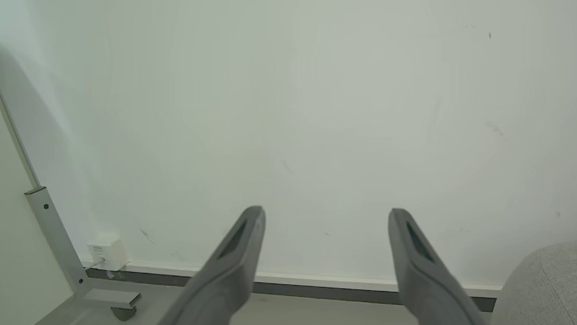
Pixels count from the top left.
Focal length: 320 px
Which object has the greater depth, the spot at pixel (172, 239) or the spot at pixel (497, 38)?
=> spot at pixel (172, 239)
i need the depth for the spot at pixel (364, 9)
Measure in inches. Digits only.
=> 22.2
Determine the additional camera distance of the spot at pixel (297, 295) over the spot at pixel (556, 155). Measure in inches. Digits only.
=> 12.1
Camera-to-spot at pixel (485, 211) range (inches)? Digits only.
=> 23.1
